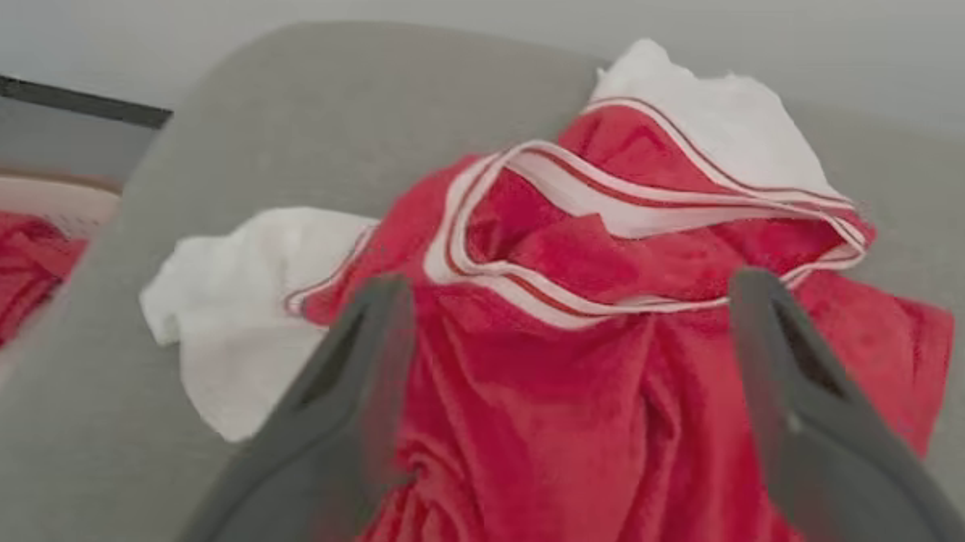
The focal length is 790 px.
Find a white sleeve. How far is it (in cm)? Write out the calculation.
Location: (225, 289)
Edge pixels: (184, 384), (305, 209)
Span in the image = sqrt((305 - 184)^2 + (384 - 209)^2) = 213 px
Actual span: about 8.2 cm
Distance from the camera = focal length * actual span / span in the image = 790 * 8.2 / 213 = 30.4 cm
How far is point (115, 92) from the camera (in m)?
0.723
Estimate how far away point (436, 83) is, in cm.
43.0
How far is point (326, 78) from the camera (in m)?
0.429
